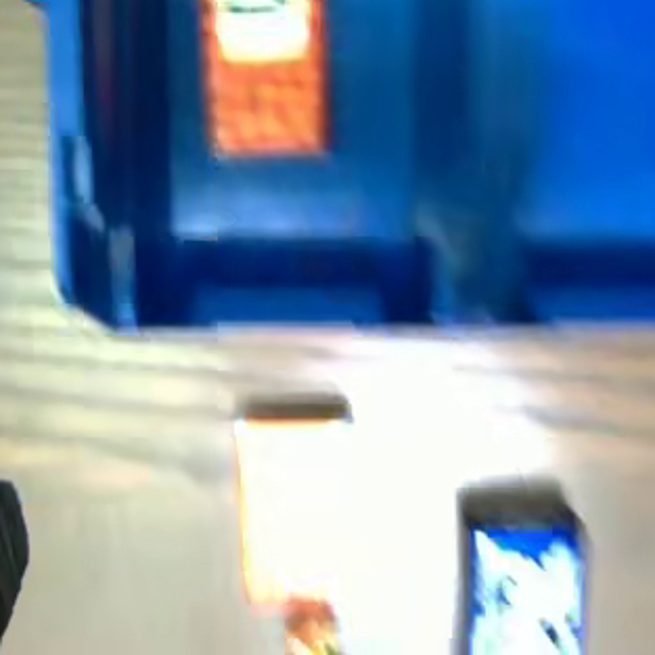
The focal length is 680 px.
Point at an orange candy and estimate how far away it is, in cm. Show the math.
Position in the image: (262, 44)
Edge pixels: (201, 47), (325, 47)
Apparent size = 325 - 201 = 124 px
Real size: about 3.7 cm
Distance from the camera = focal length * real size / apparent size = 680 * 3.7 / 124 = 20.3 cm
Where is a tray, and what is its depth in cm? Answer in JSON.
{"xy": [601, 289], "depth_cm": 21.5}
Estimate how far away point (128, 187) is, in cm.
18.3
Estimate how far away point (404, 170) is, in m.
0.23
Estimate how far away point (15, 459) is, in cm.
24.0
